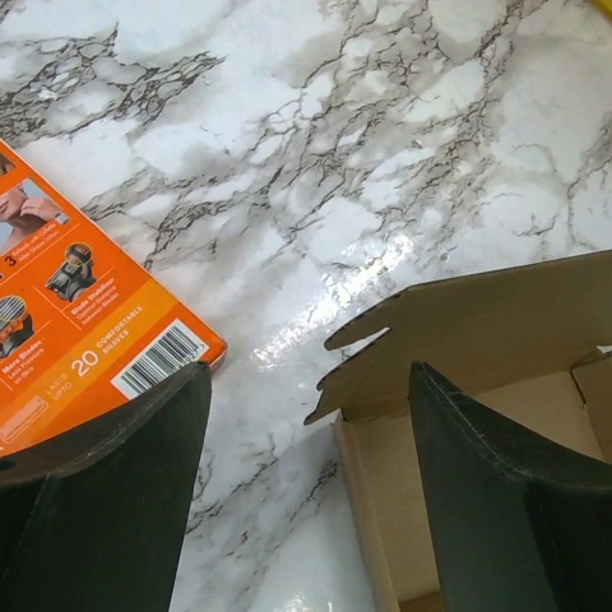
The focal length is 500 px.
[request] With respect to the gripper, is the partly brown cardboard box seen at x=518, y=334 located on the left or on the right?
[reply] From what I can see, right.
[request] With respect to the gripper, is the orange printed razor box seen at x=47, y=328 located on the left or on the right?
[reply] From what I can see, left.
[request] Going 0.02 m along the direction the fingers point: short of the orange printed razor box seen at x=47, y=328 still? Reply YES or NO.
[reply] YES
